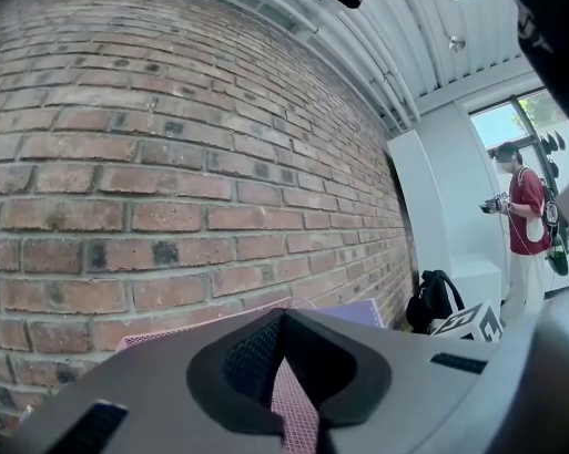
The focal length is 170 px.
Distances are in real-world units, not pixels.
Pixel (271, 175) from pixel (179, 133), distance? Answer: Looks like 22.2cm.
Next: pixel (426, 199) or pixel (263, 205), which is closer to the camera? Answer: Pixel (263, 205).
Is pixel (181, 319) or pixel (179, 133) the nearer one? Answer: Pixel (181, 319) sits closer.
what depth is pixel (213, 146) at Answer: Maybe 31.4cm.
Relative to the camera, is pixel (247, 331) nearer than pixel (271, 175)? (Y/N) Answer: Y
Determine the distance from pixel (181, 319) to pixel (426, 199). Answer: Around 149.7cm, point to point.
